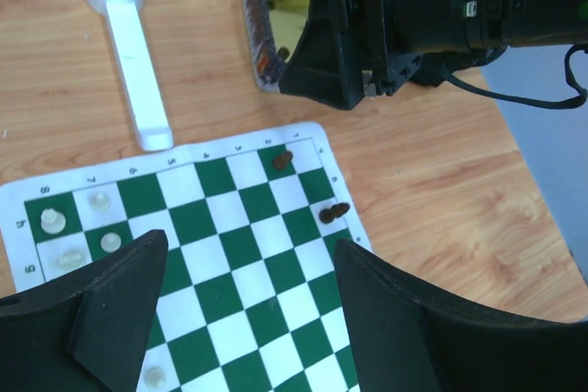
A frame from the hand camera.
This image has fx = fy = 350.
Input: Looking at this photo, what's the depth of the board seen at (x=251, y=335) in inches? No need to be exact. Return JSON.
Output: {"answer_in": 13}
Input: What's the depth of the dark brown pawn seen at (x=332, y=212) in this frame in inches? No need to be exact. Return JSON.
Output: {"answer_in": 14}
Input: On which side, left or right, of the fingers is the dark brown pawn seen at (x=332, y=212)? Return JSON.
Output: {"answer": "right"}
